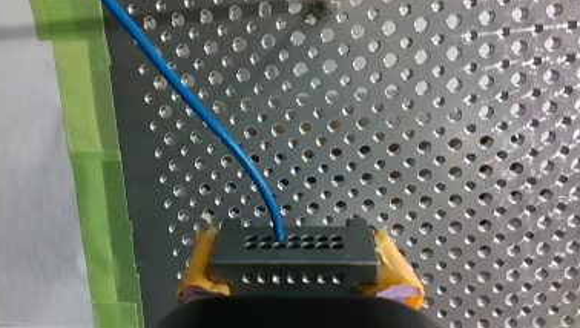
**Question:** From this vantage point, how far off is point (493,109)?
**Answer:** 31.2 centimeters from the camera.

**Question:** What distance separates point (372,108) from the camera?
**Answer:** Maybe 32.0 centimeters.

**Question:** Distance of the black connector @ (295,258) from the lens?
**Answer:** Looks like 11.1 centimeters.

